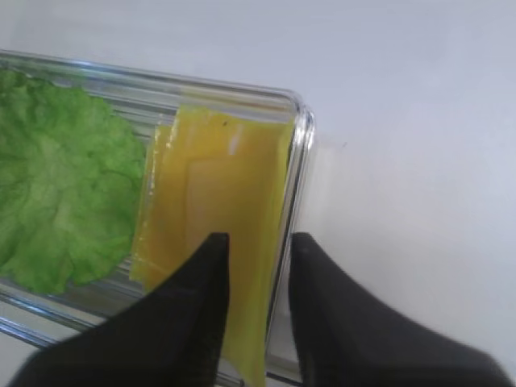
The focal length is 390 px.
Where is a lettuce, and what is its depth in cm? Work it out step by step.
Pixel: (72, 157)
Edges: (72, 88), (72, 280)
Apparent size = 280 - 88 = 192 px
Real size ≈ 10.9 cm
Depth = focal length * real size / apparent size = 390 * 10.9 / 192 = 22.1 cm
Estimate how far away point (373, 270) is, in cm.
20.8
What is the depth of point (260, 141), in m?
0.179
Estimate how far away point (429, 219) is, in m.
0.201
